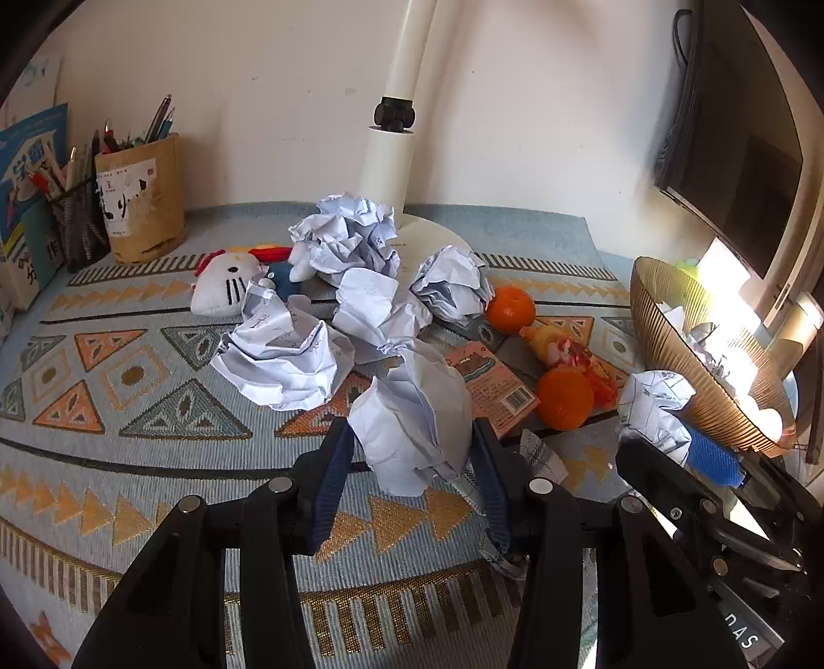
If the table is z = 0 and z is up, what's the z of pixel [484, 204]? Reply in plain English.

Relative to the table, the height of pixel [484, 204] is 0.032 m.

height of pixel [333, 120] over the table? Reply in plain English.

Measured up from the table, pixel [333, 120] is at 0.115 m.

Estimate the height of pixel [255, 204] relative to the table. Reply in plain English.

Relative to the table, the height of pixel [255, 204] is 0.016 m.

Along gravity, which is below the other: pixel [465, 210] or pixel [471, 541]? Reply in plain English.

Of pixel [465, 210] and pixel [471, 541], pixel [471, 541] is lower.

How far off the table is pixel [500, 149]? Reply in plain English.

Relative to the table, the height of pixel [500, 149] is 0.111 m.

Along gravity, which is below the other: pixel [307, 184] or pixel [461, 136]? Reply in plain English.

The one that's lower is pixel [307, 184].

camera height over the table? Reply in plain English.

The camera is 0.145 m above the table.

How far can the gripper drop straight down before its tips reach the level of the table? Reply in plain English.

The fingertips are 0.031 m off the table.

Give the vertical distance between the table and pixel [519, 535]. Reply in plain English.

Measured up from the table, pixel [519, 535] is at 0.073 m.

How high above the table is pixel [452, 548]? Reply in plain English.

Relative to the table, the height of pixel [452, 548] is 0.000 m.

